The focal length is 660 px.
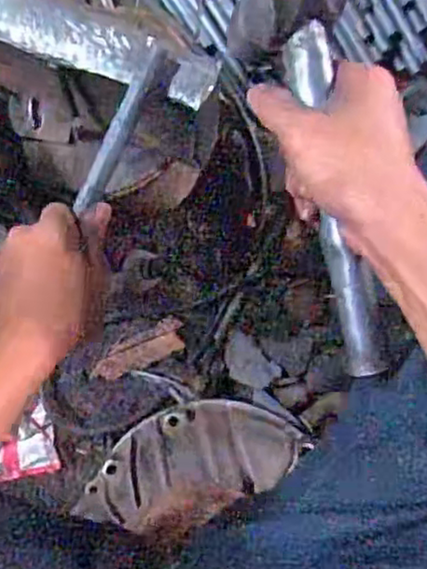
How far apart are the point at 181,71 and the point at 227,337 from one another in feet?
1.393

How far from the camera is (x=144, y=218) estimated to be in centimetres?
82.5

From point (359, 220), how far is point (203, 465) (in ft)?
1.457

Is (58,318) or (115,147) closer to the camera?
(58,318)

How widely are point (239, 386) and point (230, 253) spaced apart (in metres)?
0.169

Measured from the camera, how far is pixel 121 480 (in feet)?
2.513

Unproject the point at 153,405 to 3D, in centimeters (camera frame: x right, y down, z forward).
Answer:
(-7.6, 15.3, 82.4)

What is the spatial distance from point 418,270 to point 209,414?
50.0 centimetres

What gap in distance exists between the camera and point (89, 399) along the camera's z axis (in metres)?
0.823

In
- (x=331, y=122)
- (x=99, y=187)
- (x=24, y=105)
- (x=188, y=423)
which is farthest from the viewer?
(x=188, y=423)

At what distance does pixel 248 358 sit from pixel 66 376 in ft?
0.758

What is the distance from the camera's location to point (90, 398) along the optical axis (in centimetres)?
82.3

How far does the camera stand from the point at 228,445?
0.747 m

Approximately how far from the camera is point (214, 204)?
2.716 feet

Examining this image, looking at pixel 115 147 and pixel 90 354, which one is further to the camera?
pixel 90 354

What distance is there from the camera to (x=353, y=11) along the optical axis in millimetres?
790

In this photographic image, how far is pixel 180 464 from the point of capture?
71.9cm

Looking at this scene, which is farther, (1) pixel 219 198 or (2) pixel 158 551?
(1) pixel 219 198

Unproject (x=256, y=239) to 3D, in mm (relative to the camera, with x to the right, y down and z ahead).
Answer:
(54, -57, 831)

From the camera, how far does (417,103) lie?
83.6 cm

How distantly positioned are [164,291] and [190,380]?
0.117 metres

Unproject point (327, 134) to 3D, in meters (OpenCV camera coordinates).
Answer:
(0.061, -0.080, 0.360)

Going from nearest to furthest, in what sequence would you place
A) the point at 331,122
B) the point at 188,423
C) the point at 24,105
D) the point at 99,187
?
1. the point at 331,122
2. the point at 99,187
3. the point at 24,105
4. the point at 188,423
